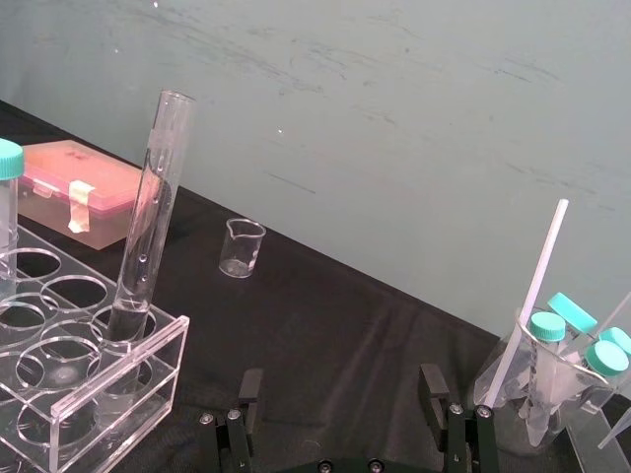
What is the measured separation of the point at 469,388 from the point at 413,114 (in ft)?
1.566

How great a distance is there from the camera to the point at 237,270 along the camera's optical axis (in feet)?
1.274

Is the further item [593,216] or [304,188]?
[304,188]

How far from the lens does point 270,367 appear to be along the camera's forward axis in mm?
305

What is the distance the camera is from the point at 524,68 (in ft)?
1.952

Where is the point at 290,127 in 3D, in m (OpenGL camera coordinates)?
(-0.056, 0.222, -0.748)

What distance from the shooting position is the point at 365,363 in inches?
13.51

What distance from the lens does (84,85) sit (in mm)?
876

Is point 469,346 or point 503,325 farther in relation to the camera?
point 503,325

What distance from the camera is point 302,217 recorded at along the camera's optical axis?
0.805 m

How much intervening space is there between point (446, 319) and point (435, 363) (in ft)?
0.286

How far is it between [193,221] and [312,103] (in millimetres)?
371

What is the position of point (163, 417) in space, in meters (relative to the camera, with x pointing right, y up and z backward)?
(-0.097, -0.108, -0.239)

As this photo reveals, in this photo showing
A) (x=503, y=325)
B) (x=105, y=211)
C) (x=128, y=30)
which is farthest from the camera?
(x=128, y=30)

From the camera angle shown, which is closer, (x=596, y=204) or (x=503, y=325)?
(x=596, y=204)

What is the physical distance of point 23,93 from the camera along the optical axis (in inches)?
37.23

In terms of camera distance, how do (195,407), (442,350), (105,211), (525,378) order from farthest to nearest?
(442,350) → (105,211) → (525,378) → (195,407)

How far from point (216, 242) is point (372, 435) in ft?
0.855

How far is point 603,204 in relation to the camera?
622 mm

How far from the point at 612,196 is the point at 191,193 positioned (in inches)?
25.53

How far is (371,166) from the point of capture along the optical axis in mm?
723

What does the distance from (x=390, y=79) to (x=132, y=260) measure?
603mm

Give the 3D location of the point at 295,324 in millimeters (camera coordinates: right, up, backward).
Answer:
(-22, -76, -358)
